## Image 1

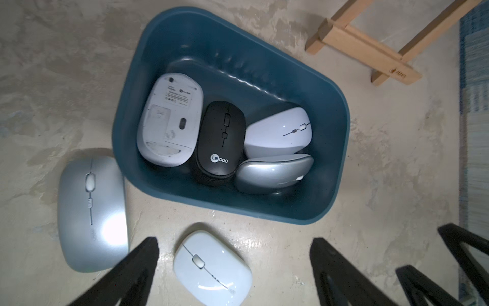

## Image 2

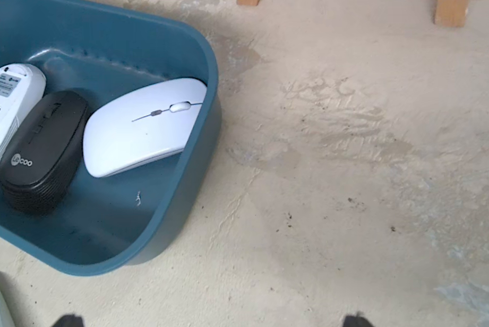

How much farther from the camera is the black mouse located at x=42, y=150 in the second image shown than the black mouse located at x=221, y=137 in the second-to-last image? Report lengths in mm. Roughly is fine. 86
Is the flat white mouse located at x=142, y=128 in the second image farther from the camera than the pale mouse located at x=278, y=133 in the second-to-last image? yes
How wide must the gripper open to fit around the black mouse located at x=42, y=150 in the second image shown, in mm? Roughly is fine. 59
